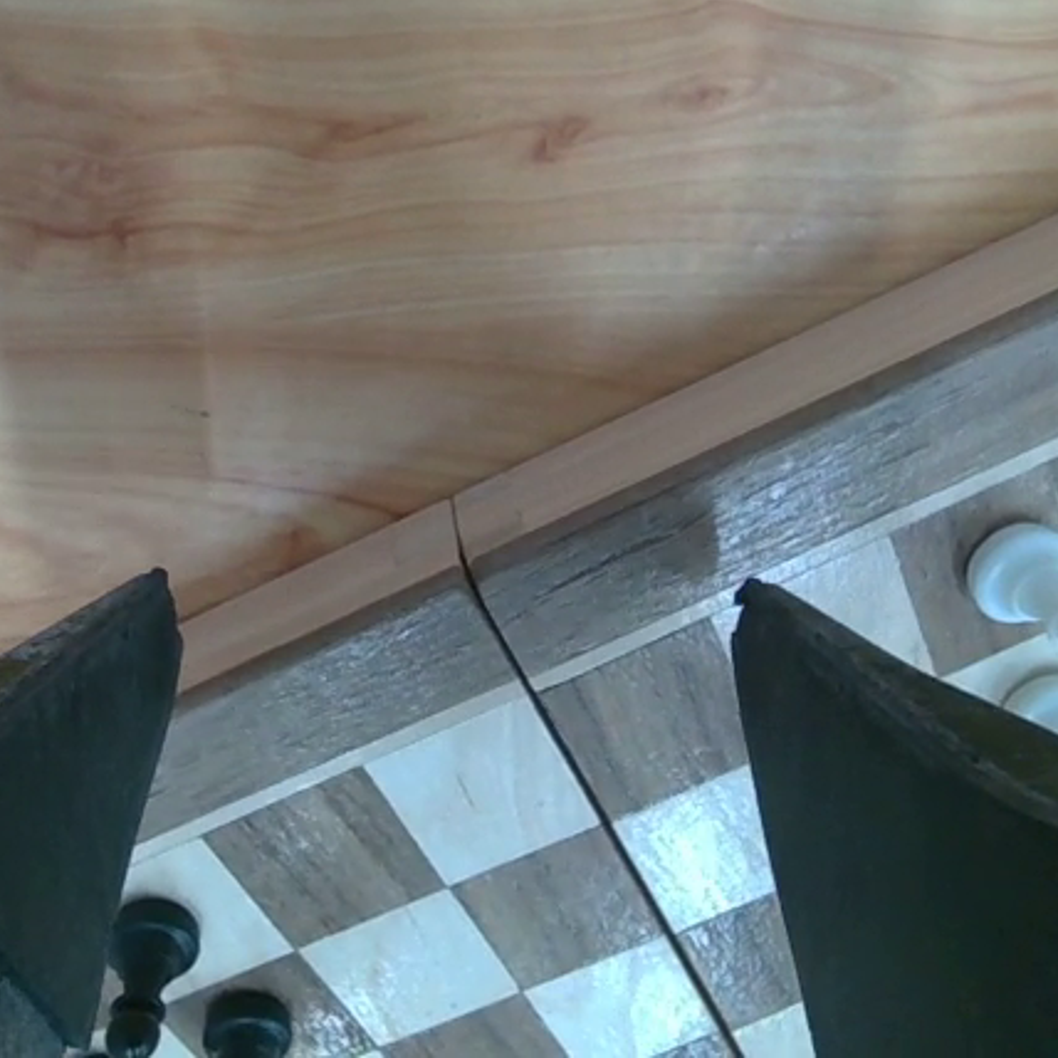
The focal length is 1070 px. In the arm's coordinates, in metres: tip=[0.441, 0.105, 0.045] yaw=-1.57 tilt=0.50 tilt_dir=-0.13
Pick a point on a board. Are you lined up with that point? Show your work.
Board: at (930, 404)
Where the gripper would land: (449, 569)
Error right in the image ≈ 0.068 m
Error up in the image ≈ 0.026 m
Image right, in the arm's axes = (cos(yaw), sin(yaw)) = (cos(-1.57), sin(-1.57)) = (0.001, -1.000)
Image up, in the arm's axes = (-sin(yaw), cos(yaw)) = (1.000, 0.001)
Move = error right × image right + error up × image up = 0.068 × (0.001, -1.000) + 0.026 × (1.000, 0.001) = (0.026, -0.068) m
Goal = tip + move = (0.441, 0.105) + (0.026, -0.068) = (0.467, 0.037) m
Distance to move = √(0.026² + (-0.068)²) = 0.073 m
Lined up (within 0.02 m)? 0.073 ≥ 0.02, so no
